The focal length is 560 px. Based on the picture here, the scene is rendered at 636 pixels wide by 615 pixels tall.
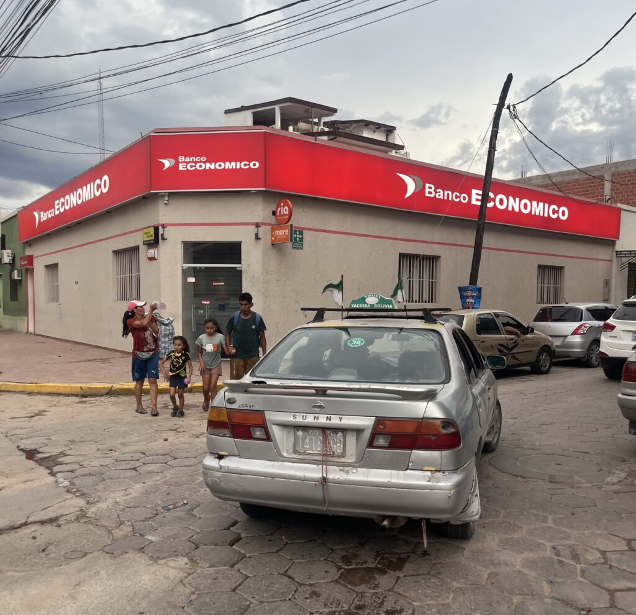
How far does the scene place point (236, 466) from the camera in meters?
3.46

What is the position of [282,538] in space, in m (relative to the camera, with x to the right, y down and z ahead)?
(-0.24, 1.54, 3.72)

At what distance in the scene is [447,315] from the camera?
35.5 ft

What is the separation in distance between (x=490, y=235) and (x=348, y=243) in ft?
19.8

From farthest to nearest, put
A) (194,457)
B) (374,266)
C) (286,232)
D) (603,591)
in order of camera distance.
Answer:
(374,266) > (286,232) > (194,457) > (603,591)

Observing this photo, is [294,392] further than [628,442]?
No

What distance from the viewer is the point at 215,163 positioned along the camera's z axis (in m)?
12.4

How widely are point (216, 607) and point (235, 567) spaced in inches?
16.9

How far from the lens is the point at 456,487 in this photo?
122 inches

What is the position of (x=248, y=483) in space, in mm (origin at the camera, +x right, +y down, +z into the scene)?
(-425, 1071, 3400)

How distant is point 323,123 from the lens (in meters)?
38.7

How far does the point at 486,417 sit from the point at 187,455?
3028 mm

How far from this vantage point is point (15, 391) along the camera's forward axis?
33.6ft

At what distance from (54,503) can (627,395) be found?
17.9 ft

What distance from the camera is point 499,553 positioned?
3.49m

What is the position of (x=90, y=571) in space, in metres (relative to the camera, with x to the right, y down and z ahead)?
(-1.34, 1.56, 3.31)

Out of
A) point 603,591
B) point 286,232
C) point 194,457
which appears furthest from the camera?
point 286,232

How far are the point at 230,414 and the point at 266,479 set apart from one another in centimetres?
49

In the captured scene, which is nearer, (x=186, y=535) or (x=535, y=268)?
(x=186, y=535)

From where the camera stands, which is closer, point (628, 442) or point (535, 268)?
point (628, 442)

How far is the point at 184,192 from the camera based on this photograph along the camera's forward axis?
12.6m

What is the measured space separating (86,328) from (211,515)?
1424cm

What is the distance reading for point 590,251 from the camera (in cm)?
2158
